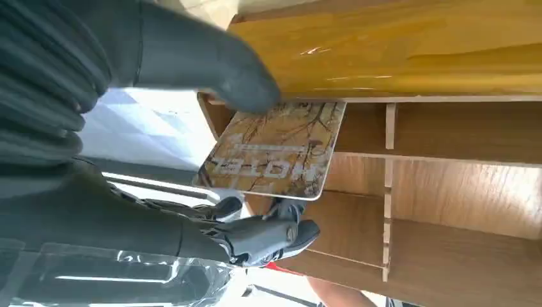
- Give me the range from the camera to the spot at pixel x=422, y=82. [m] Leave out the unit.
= 0.106
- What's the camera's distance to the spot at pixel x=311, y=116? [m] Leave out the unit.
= 0.122
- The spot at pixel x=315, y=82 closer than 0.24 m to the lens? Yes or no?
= Yes
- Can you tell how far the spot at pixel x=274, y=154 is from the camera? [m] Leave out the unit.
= 0.111
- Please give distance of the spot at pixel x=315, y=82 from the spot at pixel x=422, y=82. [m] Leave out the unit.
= 0.043
